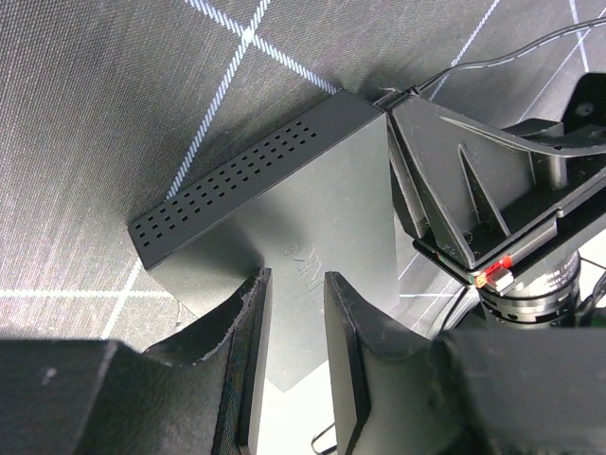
Depth estimate for the spot at pixel (557, 216), please. Report lengths in cm. Just the number.
=> 17.2
Tell me the distance from the camera to the spot at pixel (112, 208). Report lengths in cm. Just the number.
=> 12.5
What distance separates the spot at pixel (133, 38) from the camera? Report lengths in cm. Just the number.
=> 9.9
